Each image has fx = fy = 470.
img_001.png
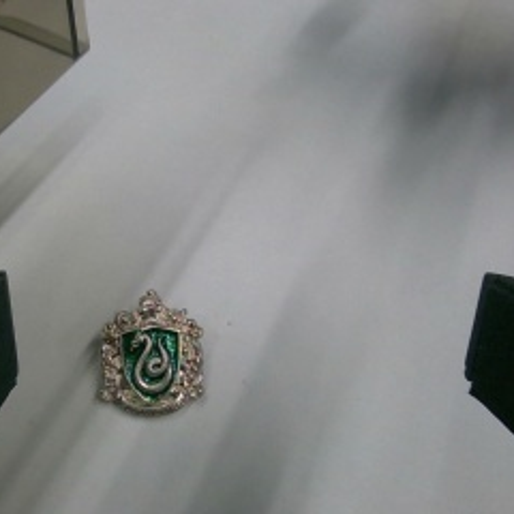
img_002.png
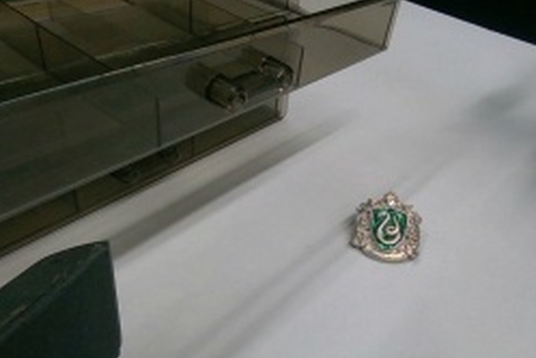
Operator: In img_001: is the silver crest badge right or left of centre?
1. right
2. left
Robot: 2. left
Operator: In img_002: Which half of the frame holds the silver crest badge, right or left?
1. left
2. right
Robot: 2. right
